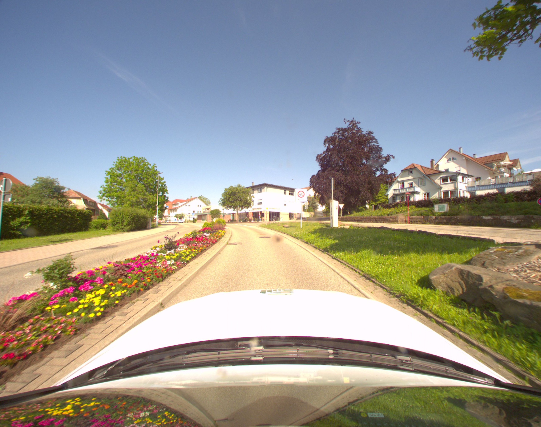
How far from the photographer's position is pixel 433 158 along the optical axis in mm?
40926

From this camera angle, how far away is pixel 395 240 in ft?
22.8

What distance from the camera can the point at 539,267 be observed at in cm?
290

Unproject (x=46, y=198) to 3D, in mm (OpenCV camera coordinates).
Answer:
(-32604, -2148, 30433)

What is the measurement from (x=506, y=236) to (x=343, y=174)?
26450 millimetres

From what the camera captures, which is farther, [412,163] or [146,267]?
[412,163]

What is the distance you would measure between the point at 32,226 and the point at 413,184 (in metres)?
51.3

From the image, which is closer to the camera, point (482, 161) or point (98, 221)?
point (98, 221)

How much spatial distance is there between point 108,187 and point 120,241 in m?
21.9

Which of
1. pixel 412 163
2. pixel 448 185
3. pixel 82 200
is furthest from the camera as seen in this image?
pixel 82 200

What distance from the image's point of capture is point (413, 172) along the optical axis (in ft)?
130

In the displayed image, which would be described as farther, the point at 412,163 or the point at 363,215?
the point at 412,163

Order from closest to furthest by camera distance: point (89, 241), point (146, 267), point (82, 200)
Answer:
point (146, 267) → point (89, 241) → point (82, 200)

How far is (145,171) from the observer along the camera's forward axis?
31.9 m

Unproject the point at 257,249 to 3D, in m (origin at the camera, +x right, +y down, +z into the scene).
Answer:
(-0.53, 1.53, 8.71)

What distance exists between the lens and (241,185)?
44702mm

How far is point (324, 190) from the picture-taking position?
130 feet

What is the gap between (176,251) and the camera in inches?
257

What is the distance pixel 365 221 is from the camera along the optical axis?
1103 inches

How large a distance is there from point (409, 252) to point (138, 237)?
659 inches

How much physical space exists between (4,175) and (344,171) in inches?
3629

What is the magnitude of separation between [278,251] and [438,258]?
512cm

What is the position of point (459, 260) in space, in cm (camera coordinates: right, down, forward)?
(402, 98, 427)
